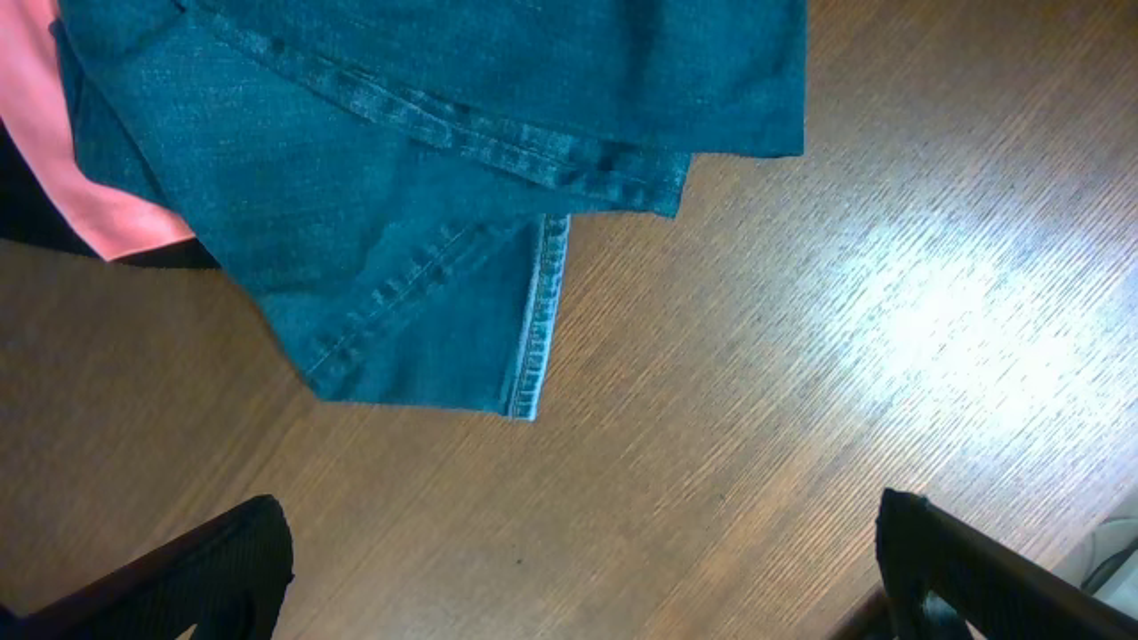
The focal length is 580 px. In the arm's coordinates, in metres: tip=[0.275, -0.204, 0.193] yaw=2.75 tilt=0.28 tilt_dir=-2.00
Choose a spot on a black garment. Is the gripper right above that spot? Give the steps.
Black garment: at (32, 224)
Where the gripper would land: (562, 327)
Gap right in the image ≈ -0.219 m
Gap up in the image ≈ 0.051 m
Image right, in the arm's axes = (cos(yaw), sin(yaw)) = (cos(2.75), sin(2.75)) = (-0.924, 0.382)
Image up, in the arm's axes = (-sin(yaw), cos(yaw)) = (-0.382, -0.924)
Move = gap right × image right + gap up × image up = -0.219 × (-0.924, 0.382) + 0.051 × (-0.382, -0.924) = (0.183, -0.131) m
Target = tip + move = (0.275, -0.204) + (0.183, -0.131) = (0.458, -0.335) m
Distance to move = √(0.183² + (-0.131)²) = 0.225 m
Lined up (within 0.02 m)? 0.225 ≥ 0.02, so no
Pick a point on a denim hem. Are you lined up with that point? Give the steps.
Denim hem: at (555, 228)
Where the gripper would land: (562, 327)
Gap right in the image ≈ -0.003 m
Gap up in the image ≈ 0.050 m
Image right, in the arm's axes = (cos(yaw), sin(yaw)) = (cos(2.75), sin(2.75)) = (-0.924, 0.382)
Image up, in the arm's axes = (-sin(yaw), cos(yaw)) = (-0.382, -0.924)
Move = gap right × image right + gap up × image up = -0.003 × (-0.924, 0.382) + 0.050 × (-0.382, -0.924) = (-0.016, -0.047) m
Target = tip + move = (0.275, -0.204) + (-0.016, -0.047) = (0.259, -0.251) m
Distance to move = √((-0.016)² + (-0.047)²) = 0.050 m
Lined up (within 0.02 m)? 0.050 ≥ 0.02, so no
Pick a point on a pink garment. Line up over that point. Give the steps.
Pink garment: at (125, 224)
Where the gripper would land: (562, 327)
Gap right in the image ≈ -0.180 m
Gap up in the image ≈ 0.051 m
Image right, in the arm's axes = (cos(yaw), sin(yaw)) = (cos(2.75), sin(2.75)) = (-0.924, 0.382)
Image up, in the arm's axes = (-sin(yaw), cos(yaw)) = (-0.382, -0.924)
Move = gap right × image right + gap up × image up = -0.180 × (-0.924, 0.382) + 0.051 × (-0.382, -0.924) = (0.147, -0.116) m
Target = tip + move = (0.275, -0.204) + (0.147, -0.116) = (0.422, -0.320) m
Distance to move = √(0.147² + (-0.116)²) = 0.187 m
Lined up to begin with (within 0.02 m)? 0.187 ≥ 0.02, so no
